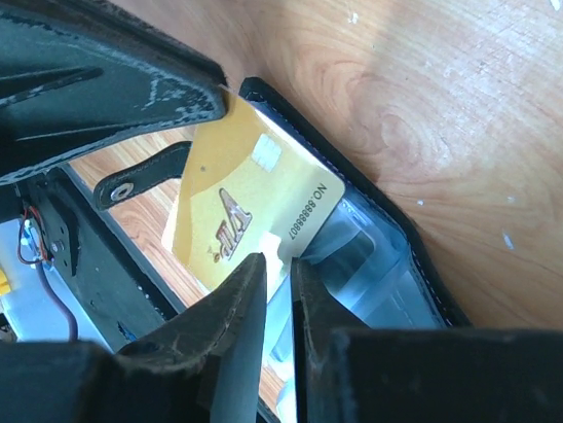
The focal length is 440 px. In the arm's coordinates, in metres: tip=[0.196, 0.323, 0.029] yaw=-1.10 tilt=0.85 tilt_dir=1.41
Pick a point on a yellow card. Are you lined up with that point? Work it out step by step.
Yellow card: pixel (255, 199)
Where the gripper would land, going straight down: (280, 263)
Gap right in the picture ~ -0.011 m
Gap up in the picture ~ 0.021 m
Picture right, in the arm's axes = (cos(yaw), sin(yaw)) = (cos(-1.10), sin(-1.10)) = (0.454, -0.891)
Picture up, in the arm's axes = (-sin(yaw), cos(yaw)) = (0.891, 0.454)
Move = gap right * picture right + gap up * picture up = -0.011 * (0.454, -0.891) + 0.021 * (0.891, 0.454) = (0.014, 0.019) m
Target = tip + move = (0.196, 0.323) + (0.014, 0.019) = (0.210, 0.342) m
Length of the move = sqrt(0.014**2 + 0.019**2) = 0.024 m
Lined up (within 0.02 m)? 0.024 >= 0.02, so no
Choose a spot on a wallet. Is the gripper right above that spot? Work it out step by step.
Wallet: pixel (379, 246)
Where the gripper would land, going straight down: (280, 263)
Gap right in the picture ~ 0.034 m
Gap up in the picture ~ 0.016 m
Picture right, in the arm's axes = (cos(yaw), sin(yaw)) = (cos(-1.10), sin(-1.10)) = (0.454, -0.891)
Picture up, in the arm's axes = (-sin(yaw), cos(yaw)) = (0.891, 0.454)
Move = gap right * picture right + gap up * picture up = 0.034 * (0.454, -0.891) + 0.016 * (0.891, 0.454) = (0.030, -0.023) m
Target = tip + move = (0.196, 0.323) + (0.030, -0.023) = (0.226, 0.300) m
Length of the move = sqrt(0.030**2 + (-0.023)**2) = 0.038 m
Lined up (within 0.02 m)? 0.038 >= 0.02, so no
